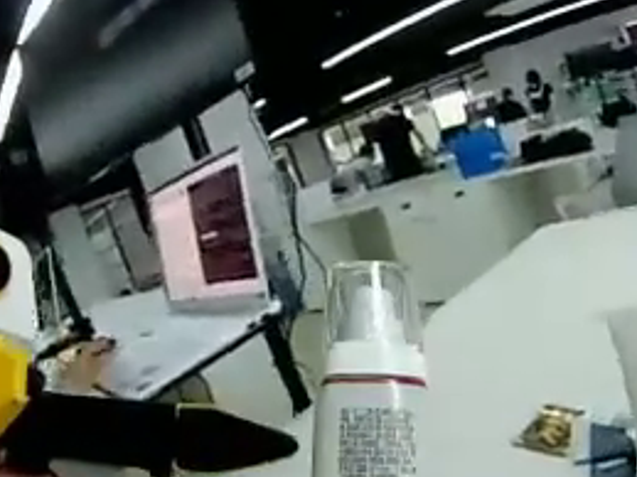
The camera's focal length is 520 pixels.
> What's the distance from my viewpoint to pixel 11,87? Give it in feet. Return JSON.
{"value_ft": 10.4}
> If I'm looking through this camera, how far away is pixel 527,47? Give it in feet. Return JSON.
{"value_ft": 17.4}
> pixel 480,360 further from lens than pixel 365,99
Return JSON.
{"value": false}
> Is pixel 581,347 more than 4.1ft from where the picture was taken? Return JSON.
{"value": false}
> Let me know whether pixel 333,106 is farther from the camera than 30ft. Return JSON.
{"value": false}
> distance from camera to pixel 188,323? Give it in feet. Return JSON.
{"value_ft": 2.8}
